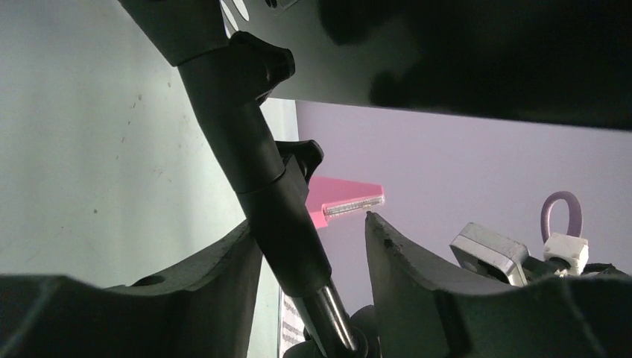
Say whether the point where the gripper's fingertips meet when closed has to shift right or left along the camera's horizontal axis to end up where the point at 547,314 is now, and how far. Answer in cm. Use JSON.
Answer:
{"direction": "right", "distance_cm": 2.8}

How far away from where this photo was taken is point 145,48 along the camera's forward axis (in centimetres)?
25.9

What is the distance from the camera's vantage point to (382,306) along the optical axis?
0.358 feet

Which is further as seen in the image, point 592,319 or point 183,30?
point 183,30

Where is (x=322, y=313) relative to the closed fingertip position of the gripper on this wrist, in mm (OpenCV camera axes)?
(3, 34, -23)

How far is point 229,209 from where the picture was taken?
1.258 feet

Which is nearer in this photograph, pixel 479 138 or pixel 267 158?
pixel 267 158

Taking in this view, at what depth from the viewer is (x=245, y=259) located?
0.349 ft

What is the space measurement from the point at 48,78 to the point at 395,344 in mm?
213

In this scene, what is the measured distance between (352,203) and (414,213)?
24.0 centimetres

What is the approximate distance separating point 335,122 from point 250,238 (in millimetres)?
825

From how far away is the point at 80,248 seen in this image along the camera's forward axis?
7.06 inches

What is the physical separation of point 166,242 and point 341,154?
0.681 meters

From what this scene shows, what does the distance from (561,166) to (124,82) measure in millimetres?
951

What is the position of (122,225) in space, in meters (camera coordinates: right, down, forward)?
(-0.131, 0.031, 0.212)

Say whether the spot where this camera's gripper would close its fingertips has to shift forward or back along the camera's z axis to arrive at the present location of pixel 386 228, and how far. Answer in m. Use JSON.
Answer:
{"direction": "back", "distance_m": 0.030}

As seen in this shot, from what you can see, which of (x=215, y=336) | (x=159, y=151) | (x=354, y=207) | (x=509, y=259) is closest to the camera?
(x=215, y=336)

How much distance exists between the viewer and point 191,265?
3.37 inches

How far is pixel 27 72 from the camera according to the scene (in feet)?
0.532

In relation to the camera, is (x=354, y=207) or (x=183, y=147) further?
(x=354, y=207)

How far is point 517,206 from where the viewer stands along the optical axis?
0.810 meters

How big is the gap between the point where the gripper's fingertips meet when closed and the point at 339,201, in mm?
542

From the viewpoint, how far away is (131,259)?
0.217m

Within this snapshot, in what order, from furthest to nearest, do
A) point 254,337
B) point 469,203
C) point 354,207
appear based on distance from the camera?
point 469,203
point 354,207
point 254,337

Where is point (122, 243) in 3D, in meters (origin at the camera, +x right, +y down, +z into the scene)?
(-0.129, 0.042, 0.210)

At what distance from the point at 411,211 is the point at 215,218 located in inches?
24.50

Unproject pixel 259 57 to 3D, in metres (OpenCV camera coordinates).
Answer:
(-0.018, -0.037, 0.097)
